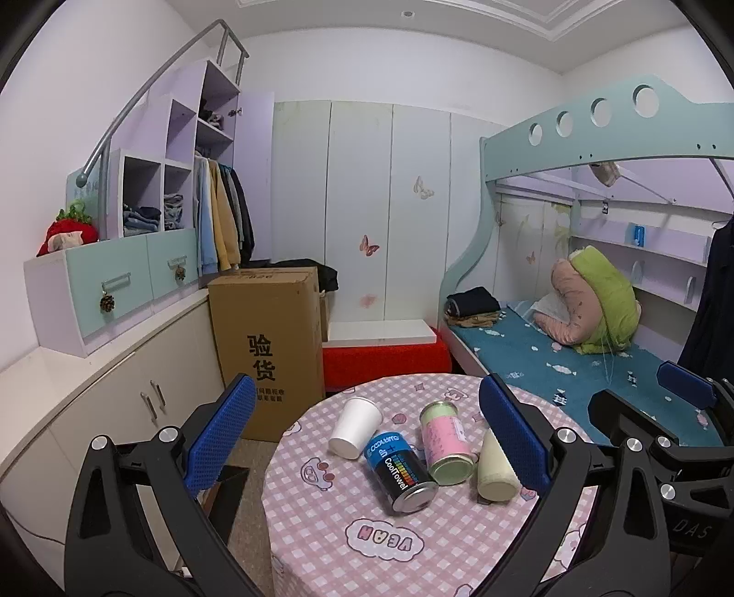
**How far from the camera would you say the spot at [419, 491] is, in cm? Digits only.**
27.1

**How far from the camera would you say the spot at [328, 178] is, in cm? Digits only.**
162.3

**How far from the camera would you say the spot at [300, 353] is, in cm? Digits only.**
113.2

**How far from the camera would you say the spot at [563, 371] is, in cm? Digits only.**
106.7

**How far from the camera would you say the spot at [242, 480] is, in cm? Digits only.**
96.8

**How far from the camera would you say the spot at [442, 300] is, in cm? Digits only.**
186.0

